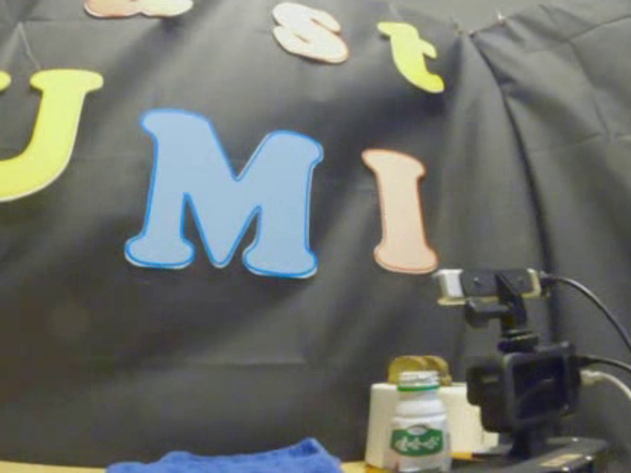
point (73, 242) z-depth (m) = 0.700
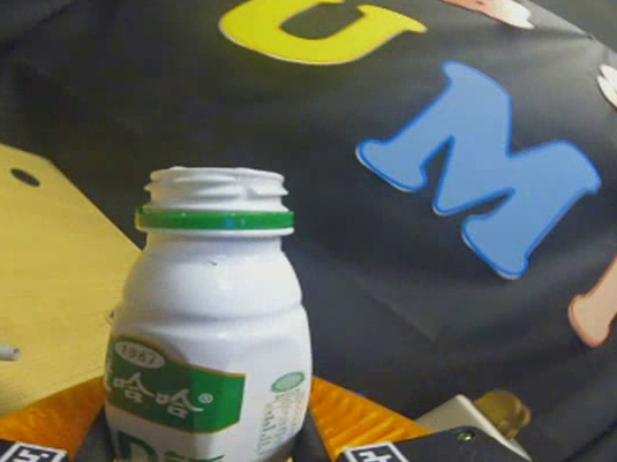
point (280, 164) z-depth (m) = 0.522
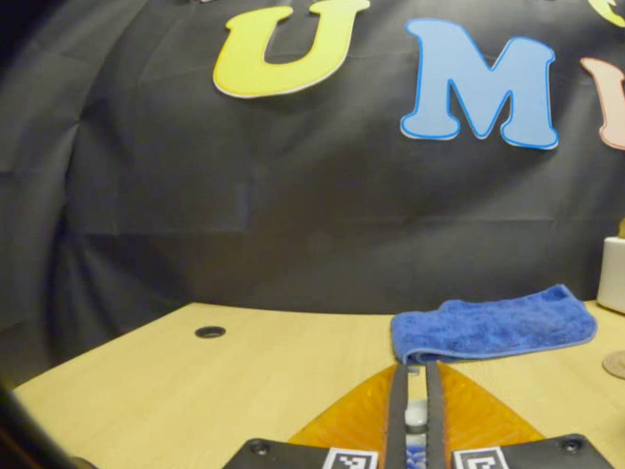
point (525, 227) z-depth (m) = 0.497
